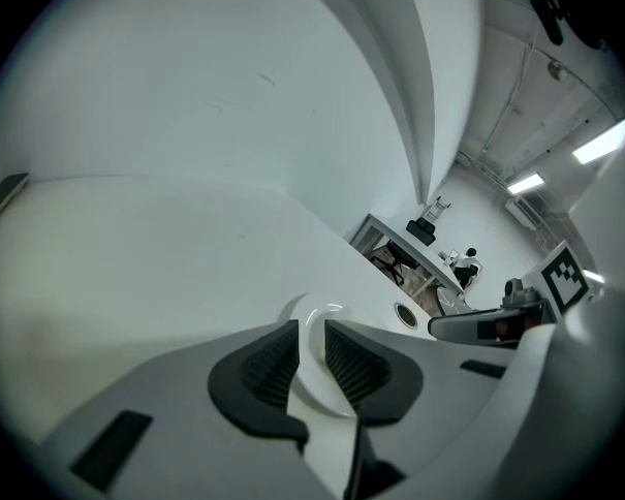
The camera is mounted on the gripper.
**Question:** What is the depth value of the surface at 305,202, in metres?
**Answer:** Roughly 0.6 m.

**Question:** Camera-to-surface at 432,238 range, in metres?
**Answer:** Roughly 2.2 m.

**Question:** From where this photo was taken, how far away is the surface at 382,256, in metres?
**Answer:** Roughly 2.9 m.

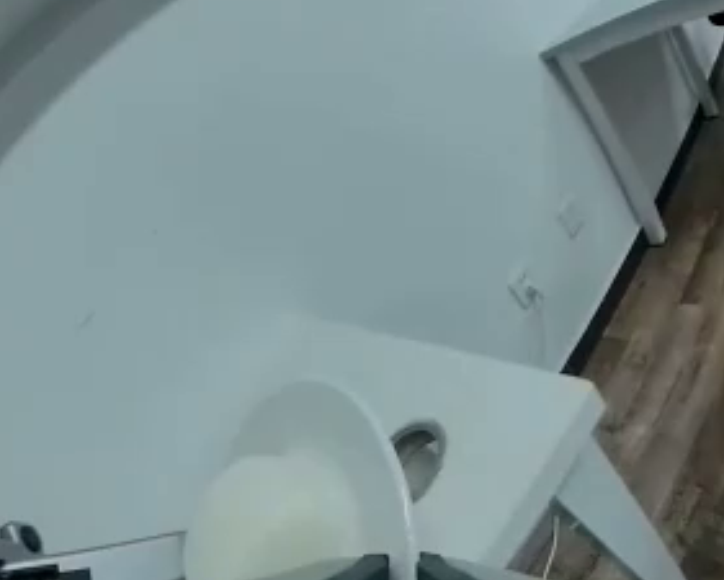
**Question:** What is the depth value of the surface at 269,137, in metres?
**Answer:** Roughly 0.7 m.

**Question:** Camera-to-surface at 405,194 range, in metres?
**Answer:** Roughly 0.8 m.

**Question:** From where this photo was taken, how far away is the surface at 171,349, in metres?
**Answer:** Roughly 0.6 m.

